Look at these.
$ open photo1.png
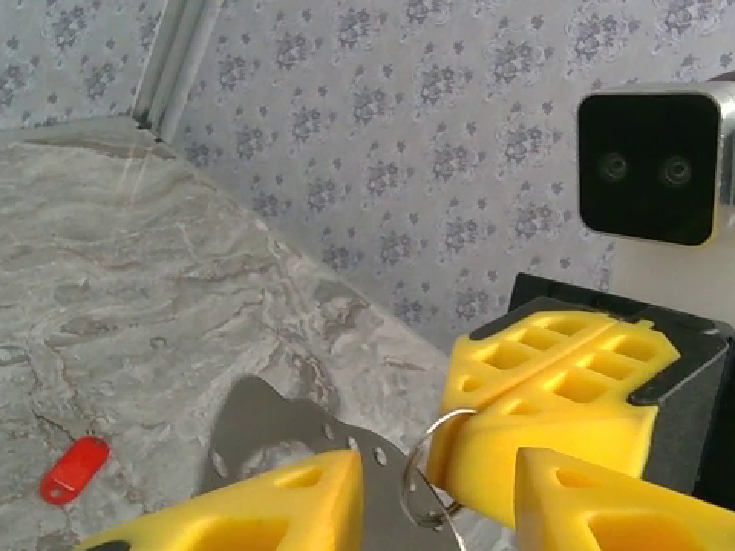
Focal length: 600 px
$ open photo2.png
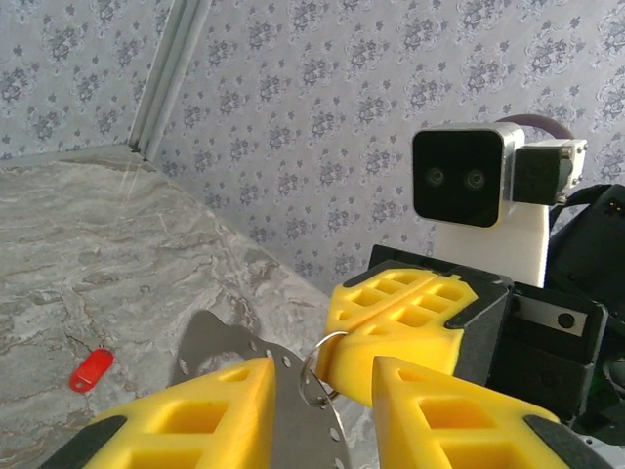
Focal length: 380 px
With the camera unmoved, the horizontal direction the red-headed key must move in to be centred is right.
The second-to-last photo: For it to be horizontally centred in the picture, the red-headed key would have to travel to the right.
